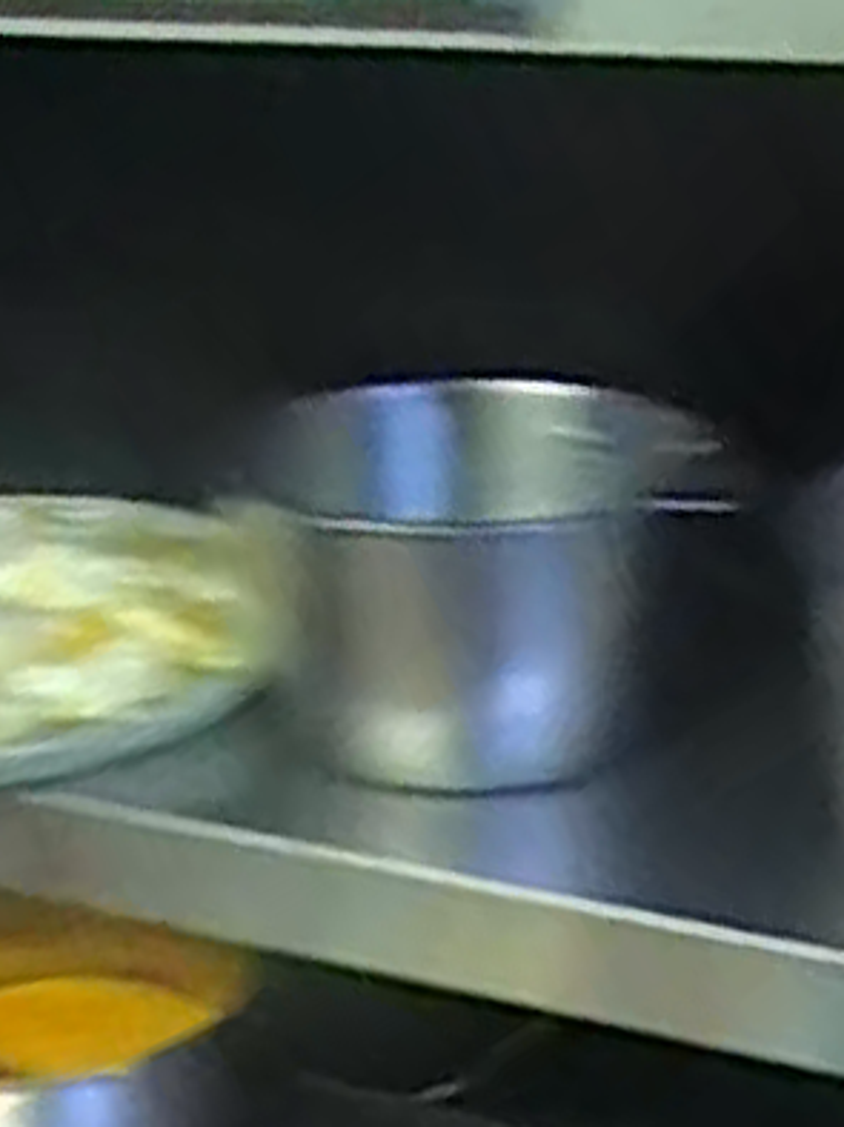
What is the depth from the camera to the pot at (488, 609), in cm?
65.2
